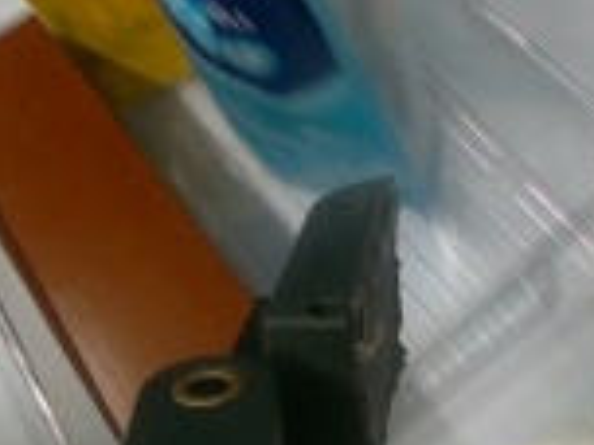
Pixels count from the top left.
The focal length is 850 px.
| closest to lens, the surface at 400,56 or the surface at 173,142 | The surface at 400,56 |
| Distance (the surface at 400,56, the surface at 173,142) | 11.8 centimetres |
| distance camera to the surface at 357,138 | 25.2 centimetres |
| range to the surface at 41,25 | 30.2 centimetres |
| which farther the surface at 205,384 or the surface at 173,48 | The surface at 173,48 |
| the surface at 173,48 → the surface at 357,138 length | 10.7 centimetres |
